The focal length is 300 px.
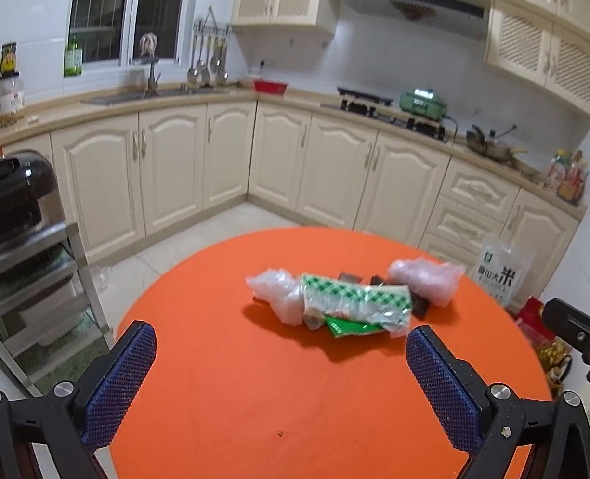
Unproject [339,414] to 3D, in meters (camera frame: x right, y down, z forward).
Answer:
(0.043, 0.165, 0.245)

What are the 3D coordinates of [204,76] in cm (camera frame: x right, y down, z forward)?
(-53.4, -97.2, 154.5)

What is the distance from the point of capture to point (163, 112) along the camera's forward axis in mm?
1096

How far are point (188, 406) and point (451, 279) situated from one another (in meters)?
0.363

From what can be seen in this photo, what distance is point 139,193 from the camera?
1175 millimetres

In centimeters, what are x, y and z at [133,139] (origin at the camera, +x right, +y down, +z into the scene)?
(-65.4, -40.2, 104.3)

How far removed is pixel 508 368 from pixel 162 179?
4.484 ft

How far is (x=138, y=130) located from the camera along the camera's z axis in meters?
1.041

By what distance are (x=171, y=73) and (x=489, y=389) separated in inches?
76.44

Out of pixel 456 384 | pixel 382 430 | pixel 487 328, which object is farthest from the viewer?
pixel 487 328

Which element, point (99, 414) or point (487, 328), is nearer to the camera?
point (99, 414)

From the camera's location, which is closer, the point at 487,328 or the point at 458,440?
the point at 458,440

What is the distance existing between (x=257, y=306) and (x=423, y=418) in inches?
9.06

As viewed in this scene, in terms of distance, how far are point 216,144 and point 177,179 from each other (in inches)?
10.56

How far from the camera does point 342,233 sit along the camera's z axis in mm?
523

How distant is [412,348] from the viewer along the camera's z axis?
0.352 ft

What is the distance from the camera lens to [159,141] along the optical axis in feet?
3.741

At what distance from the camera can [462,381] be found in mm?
73

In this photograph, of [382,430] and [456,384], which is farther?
[382,430]

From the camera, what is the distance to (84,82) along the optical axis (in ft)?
3.607

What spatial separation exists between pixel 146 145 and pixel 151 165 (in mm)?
99

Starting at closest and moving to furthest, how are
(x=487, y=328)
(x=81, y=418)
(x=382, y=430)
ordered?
1. (x=81, y=418)
2. (x=382, y=430)
3. (x=487, y=328)

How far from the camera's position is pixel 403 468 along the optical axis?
197 mm
